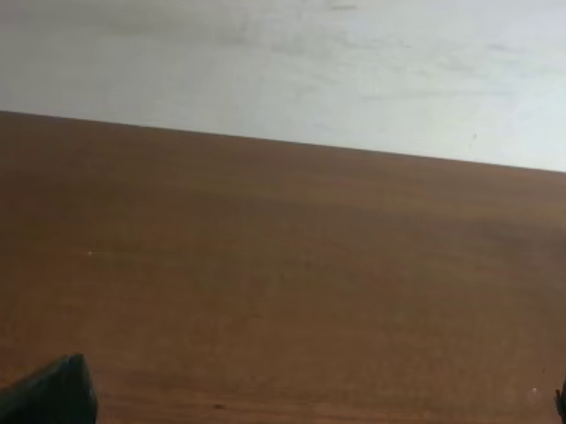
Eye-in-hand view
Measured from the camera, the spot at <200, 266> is 41 cm away.
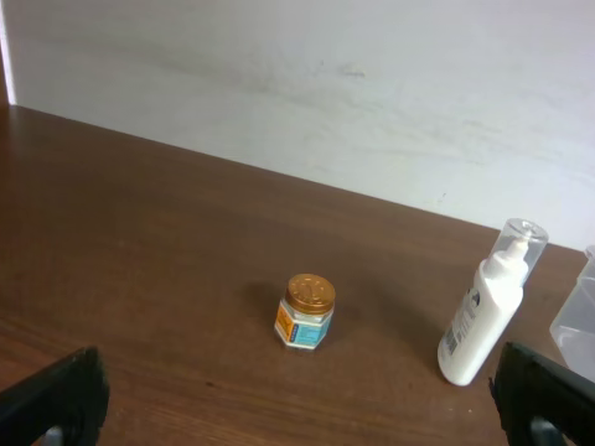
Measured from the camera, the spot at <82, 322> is 31 cm away.
